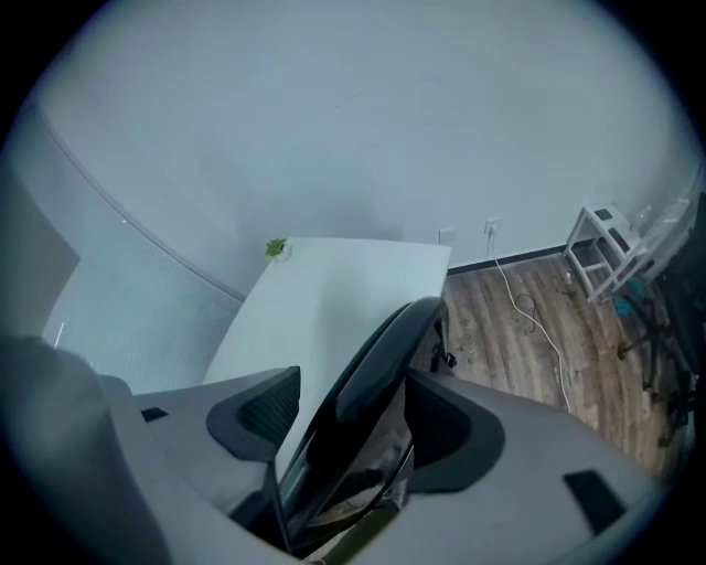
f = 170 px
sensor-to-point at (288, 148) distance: 48.3cm
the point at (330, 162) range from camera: 53.7cm
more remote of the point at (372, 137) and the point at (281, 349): The point at (372, 137)
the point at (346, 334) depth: 31.8cm
